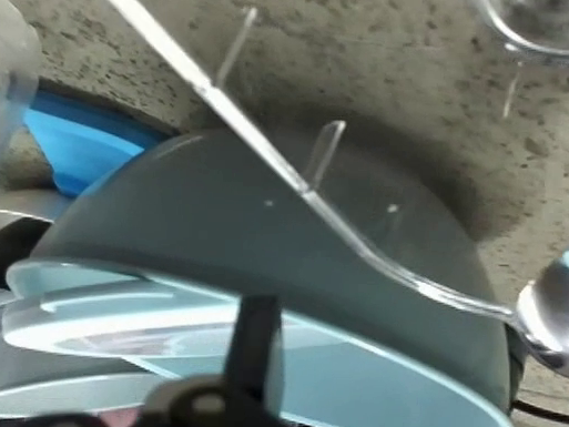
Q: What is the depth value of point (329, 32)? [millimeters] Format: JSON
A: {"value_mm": 277}
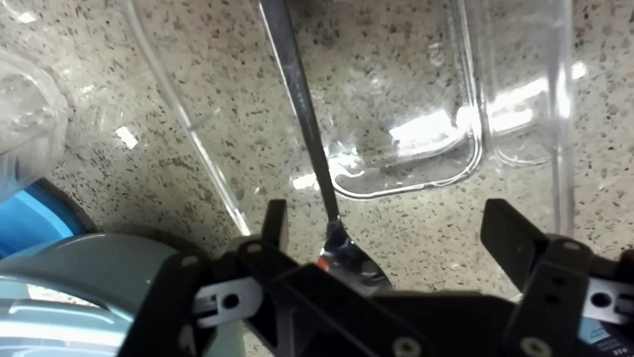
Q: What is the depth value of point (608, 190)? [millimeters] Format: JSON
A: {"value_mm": 206}
